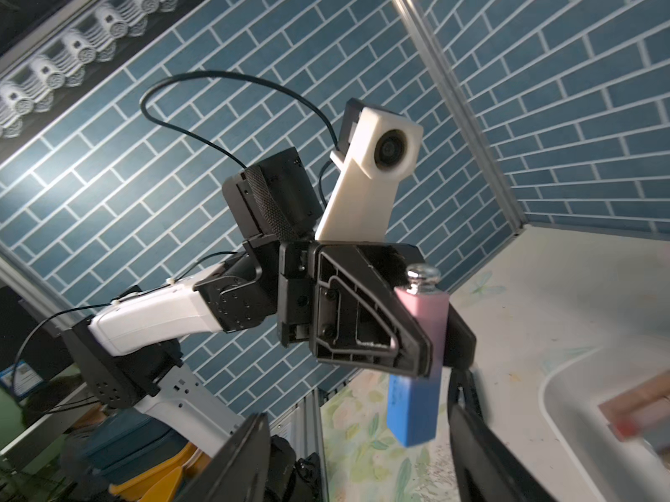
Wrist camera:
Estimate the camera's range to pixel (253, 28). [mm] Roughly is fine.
633 mm
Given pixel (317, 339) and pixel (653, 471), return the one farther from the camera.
pixel (653, 471)
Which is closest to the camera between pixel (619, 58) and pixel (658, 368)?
pixel (658, 368)
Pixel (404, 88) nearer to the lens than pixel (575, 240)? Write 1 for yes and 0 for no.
0
